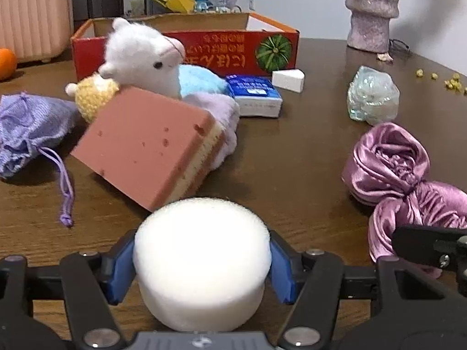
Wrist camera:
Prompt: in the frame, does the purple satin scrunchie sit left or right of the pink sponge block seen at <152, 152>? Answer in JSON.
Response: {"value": "right"}

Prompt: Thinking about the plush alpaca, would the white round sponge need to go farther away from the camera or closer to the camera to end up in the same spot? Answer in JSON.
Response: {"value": "farther"}

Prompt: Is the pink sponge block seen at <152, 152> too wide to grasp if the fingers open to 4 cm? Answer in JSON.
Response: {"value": true}

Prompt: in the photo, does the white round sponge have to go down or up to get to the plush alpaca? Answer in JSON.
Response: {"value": "up"}

